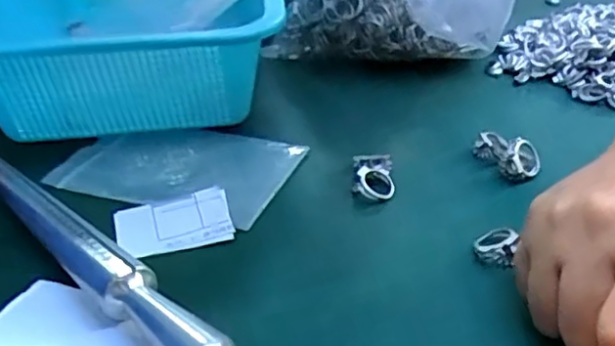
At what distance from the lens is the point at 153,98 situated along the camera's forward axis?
1.235 ft

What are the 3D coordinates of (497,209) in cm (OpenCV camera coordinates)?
(9.7, 1.9, 32.1)

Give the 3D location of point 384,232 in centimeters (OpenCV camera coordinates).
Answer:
(3.9, 3.0, 31.8)

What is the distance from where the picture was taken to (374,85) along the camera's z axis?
17.58 inches

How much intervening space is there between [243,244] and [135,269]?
0.06 m

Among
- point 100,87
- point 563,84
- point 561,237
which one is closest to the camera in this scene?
point 561,237

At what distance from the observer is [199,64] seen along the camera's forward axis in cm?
35.6

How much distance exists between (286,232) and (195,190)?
0.186ft

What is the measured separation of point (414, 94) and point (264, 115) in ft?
0.34

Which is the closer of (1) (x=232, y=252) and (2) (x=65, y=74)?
(1) (x=232, y=252)

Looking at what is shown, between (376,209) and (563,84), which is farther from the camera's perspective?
(563,84)

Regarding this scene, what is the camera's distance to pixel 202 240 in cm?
31.7

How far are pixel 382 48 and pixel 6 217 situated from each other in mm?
256

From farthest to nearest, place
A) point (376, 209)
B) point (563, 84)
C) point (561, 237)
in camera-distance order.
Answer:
point (563, 84) → point (376, 209) → point (561, 237)

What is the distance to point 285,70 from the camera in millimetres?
481

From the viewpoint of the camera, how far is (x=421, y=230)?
31.6 centimetres

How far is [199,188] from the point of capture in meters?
0.34

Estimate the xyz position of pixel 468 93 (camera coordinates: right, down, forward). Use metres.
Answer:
(0.111, -0.055, 0.433)

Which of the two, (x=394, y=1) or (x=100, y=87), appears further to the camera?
(x=394, y=1)

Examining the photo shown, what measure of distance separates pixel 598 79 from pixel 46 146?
35.1 centimetres

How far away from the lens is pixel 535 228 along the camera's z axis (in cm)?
24.2

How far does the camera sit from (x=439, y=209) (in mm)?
326

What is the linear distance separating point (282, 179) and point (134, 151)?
0.09 metres
